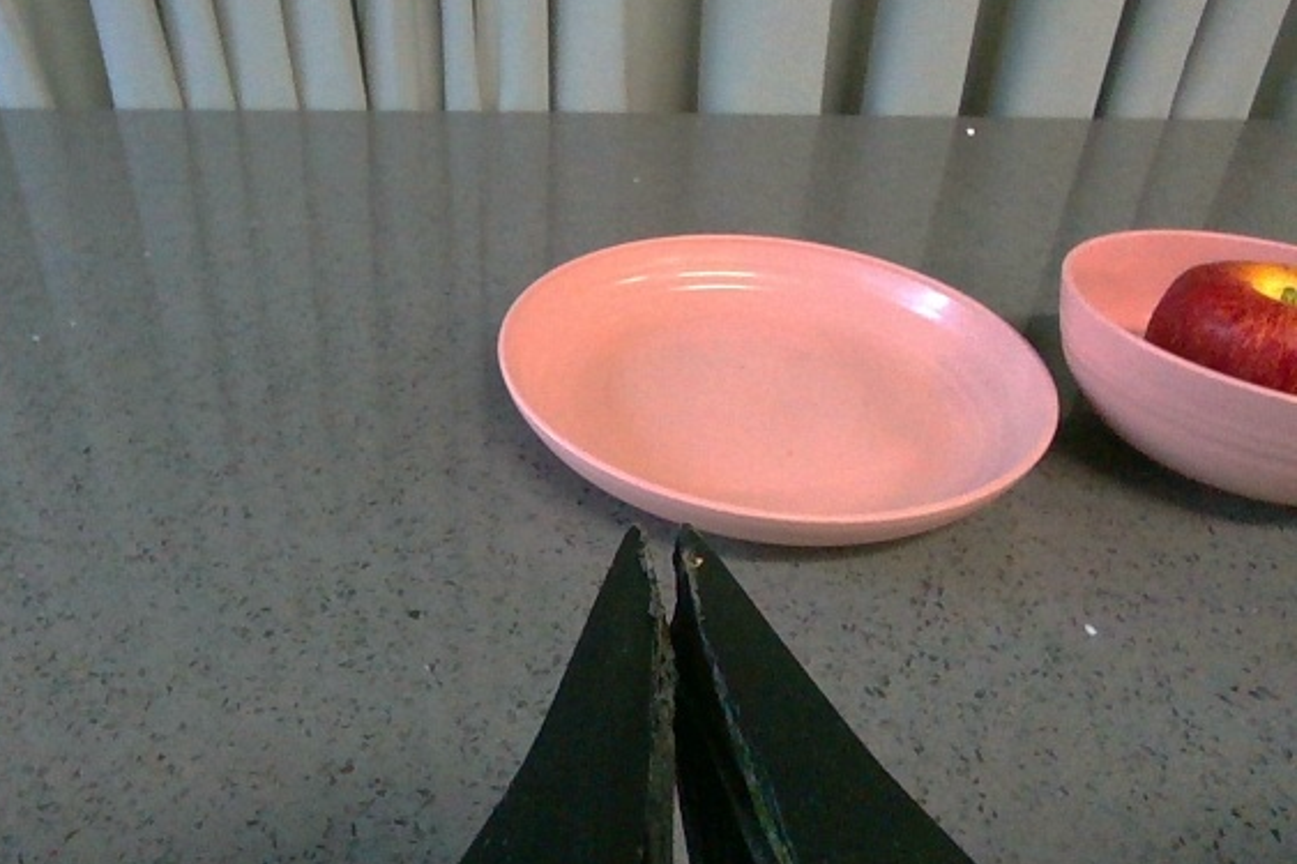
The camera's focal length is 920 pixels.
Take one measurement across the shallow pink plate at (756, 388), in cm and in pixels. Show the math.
Real size ≈ 18.1 cm
Opposite edges: (501, 356), (1052, 425)
Apparent size = √((1052 - 501)² + (425 - 356)²) = 555 px
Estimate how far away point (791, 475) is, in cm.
30.5
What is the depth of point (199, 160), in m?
0.600
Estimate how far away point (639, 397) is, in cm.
34.4
